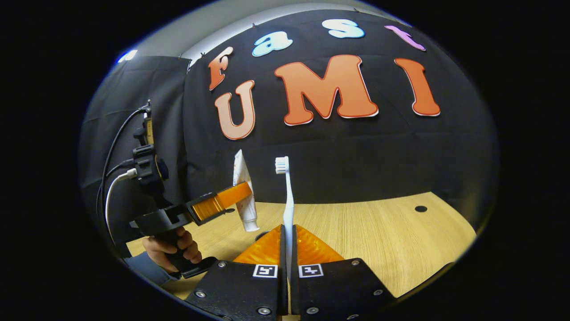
In camera coordinates, pixel (234,141) has a depth of 744 millimetres.
The camera depth at pixel (348,182) is 539 millimetres.
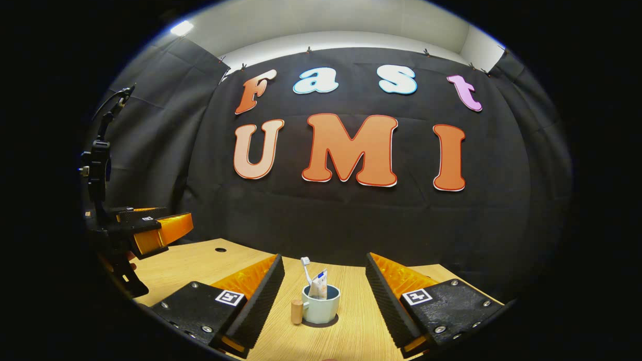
In camera coordinates, pixel (354,200) has a depth of 612 millimetres.
The camera depth at pixel (298,248) is 678 millimetres.
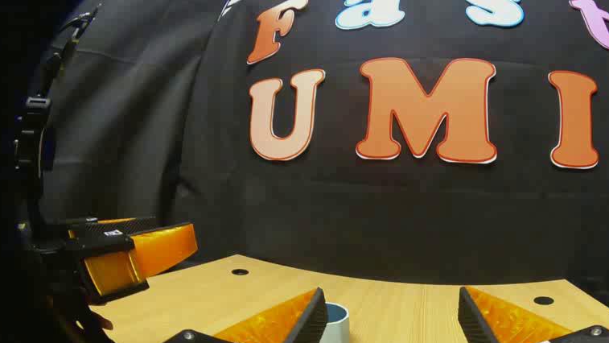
In camera coordinates, pixel (537,128) has a depth of 428 millimetres.
The camera depth at pixel (272,139) is 889 millimetres.
